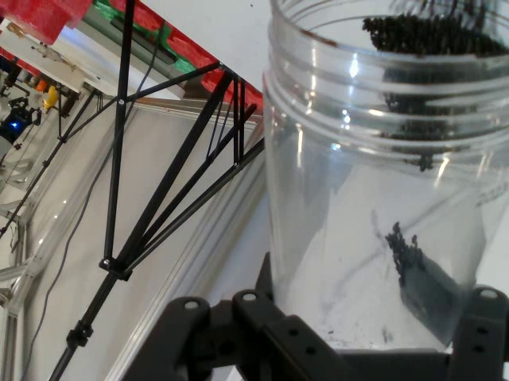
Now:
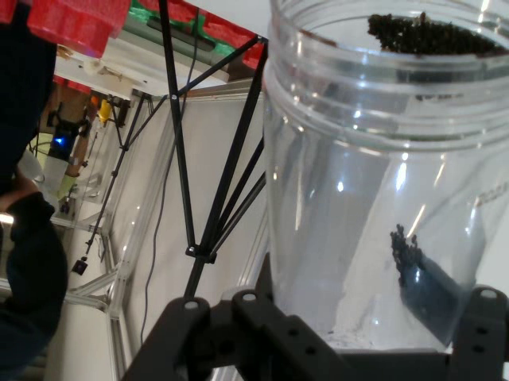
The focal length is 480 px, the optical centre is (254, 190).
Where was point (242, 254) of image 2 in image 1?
[161, 273]
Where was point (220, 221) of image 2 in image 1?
[144, 236]
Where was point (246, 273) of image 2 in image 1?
[161, 295]
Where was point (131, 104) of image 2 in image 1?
[80, 96]
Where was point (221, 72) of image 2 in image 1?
[177, 87]
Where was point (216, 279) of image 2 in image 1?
[127, 298]
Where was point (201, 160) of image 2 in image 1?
[140, 169]
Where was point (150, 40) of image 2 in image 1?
[109, 37]
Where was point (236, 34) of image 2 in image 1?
[199, 54]
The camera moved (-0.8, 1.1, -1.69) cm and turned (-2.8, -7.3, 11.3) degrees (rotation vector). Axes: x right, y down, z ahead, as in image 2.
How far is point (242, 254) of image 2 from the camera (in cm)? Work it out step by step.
In image 1: (161, 273)
Lens distortion: small
With the camera's turn undone = (161, 273) rotated by (2.8, 7.3, -11.3) degrees = (239, 258)
Disparity in y = 258 - 254 = 4 px, too small to triangulate
Estimated depth: about 147.1 cm
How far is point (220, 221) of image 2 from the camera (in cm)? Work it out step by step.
In image 1: (144, 236)
Lens distortion: small
With the camera's turn undone = (144, 236) rotated by (2.8, 7.3, -11.3) degrees = (215, 226)
Disparity in x = 215 - 220 = -5 px, too small to triangulate
Estimated depth: about 95.9 cm
